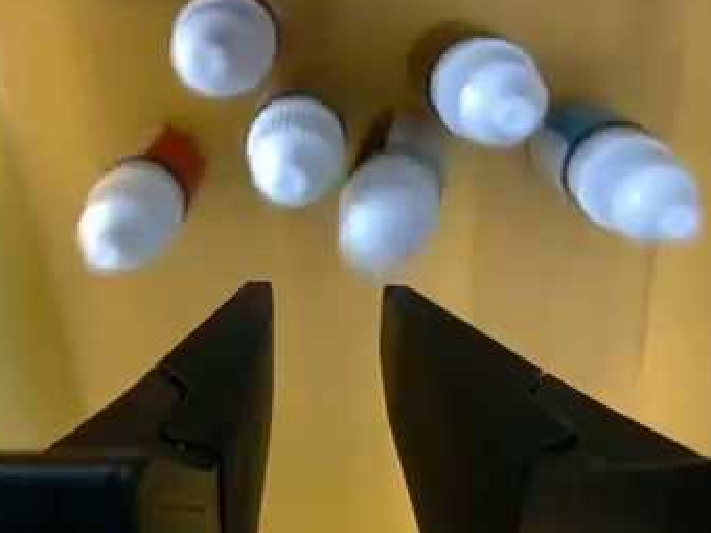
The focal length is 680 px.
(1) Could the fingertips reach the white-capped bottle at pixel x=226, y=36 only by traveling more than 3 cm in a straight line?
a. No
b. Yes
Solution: b
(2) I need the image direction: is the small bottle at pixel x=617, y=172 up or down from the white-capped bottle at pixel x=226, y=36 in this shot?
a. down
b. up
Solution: a
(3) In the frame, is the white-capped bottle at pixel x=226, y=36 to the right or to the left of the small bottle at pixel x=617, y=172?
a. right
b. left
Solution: b
